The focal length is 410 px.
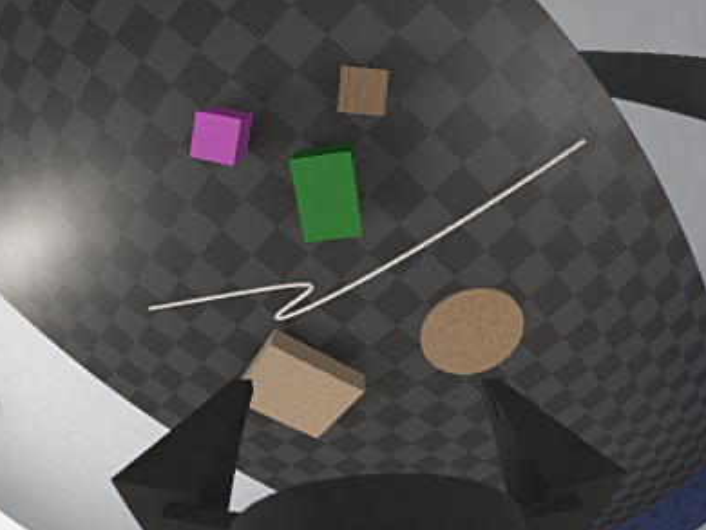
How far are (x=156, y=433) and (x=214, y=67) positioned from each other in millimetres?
1599

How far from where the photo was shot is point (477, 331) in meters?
0.38

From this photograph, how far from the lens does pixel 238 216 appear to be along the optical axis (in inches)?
13.14

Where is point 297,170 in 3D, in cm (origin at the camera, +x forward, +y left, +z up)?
(28.2, 3.8, 6.6)

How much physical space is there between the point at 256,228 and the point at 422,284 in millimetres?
152

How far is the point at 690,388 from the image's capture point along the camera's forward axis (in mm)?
431

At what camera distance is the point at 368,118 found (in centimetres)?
29.6

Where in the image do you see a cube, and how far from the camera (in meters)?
[362, 91], 0.258 meters

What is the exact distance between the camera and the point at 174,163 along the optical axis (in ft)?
1.03

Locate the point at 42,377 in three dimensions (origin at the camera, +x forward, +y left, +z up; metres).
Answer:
(1.360, 1.309, -0.486)

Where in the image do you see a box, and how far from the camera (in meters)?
[301, 384], 0.384 meters

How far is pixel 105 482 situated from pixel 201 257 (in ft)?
7.01

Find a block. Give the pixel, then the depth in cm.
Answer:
(326, 192), 28.9 cm

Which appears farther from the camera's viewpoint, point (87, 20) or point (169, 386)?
point (169, 386)

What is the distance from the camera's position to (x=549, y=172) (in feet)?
1.02

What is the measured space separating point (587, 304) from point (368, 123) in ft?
0.90

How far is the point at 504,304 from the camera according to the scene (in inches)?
14.31

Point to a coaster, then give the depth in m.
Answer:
(471, 330), 0.377 m

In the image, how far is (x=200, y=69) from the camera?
278 millimetres

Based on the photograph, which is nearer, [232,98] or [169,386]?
[232,98]
